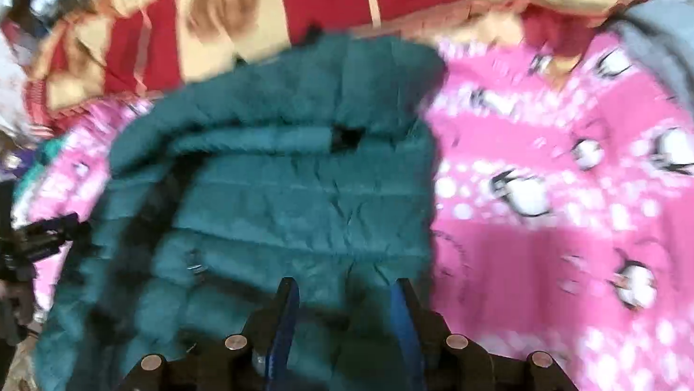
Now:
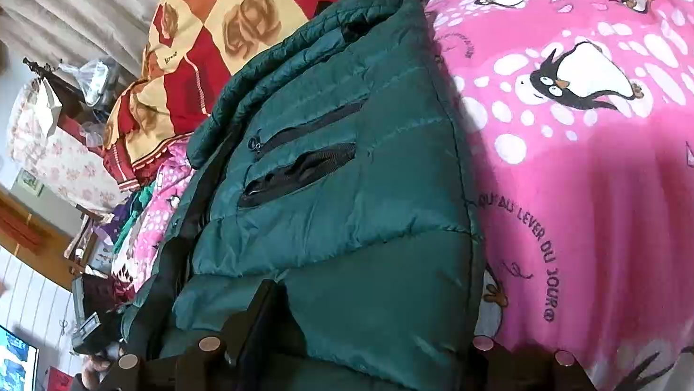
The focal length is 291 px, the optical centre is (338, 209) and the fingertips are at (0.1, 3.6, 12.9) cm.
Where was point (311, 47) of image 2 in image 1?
[287, 131]
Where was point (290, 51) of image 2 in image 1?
[258, 120]
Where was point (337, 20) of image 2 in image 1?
[333, 117]
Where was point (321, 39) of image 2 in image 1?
[302, 128]
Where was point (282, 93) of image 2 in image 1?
[234, 164]
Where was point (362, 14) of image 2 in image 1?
[364, 125]
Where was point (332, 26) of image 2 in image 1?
[323, 122]
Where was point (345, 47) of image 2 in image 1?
[328, 159]
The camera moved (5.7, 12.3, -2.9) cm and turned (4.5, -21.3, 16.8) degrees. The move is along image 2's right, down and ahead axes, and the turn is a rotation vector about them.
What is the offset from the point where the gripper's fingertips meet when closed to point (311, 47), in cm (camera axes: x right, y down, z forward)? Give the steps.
Match in image 1: (287, 131)
Lens distortion: too large to triangulate
Estimated depth: about 26.2 cm
Right of the camera: about -2.7 cm
Down from the camera: about -16.5 cm
From the fingertips = (right, down, depth) - fingertips = (-2.7, -16.5, 26.2) - (0.1, 3.6, 12.9) = (-2.8, -20.1, 13.3) cm
Between the fingers? no
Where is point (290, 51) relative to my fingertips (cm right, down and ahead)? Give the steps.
Match in image 1: (258, 120)
Lens distortion: too large to triangulate
Estimated depth: about 27.7 cm
Right of the camera: about -5.1 cm
Down from the camera: about -17.0 cm
From the fingertips = (right, down, depth) - fingertips = (-5.1, -17.0, 27.7) - (0.1, 3.6, 12.9) = (-5.2, -20.6, 14.8) cm
Between the fingers? no
